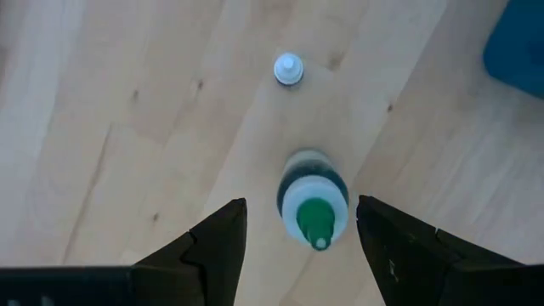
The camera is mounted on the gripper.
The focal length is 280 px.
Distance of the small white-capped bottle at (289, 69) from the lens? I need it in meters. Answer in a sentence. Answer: The depth of the small white-capped bottle at (289, 69) is 0.172 m.
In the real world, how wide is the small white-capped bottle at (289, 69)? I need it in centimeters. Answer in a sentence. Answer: A gripper closing on the small white-capped bottle at (289, 69) needs an opening of about 1.9 cm.
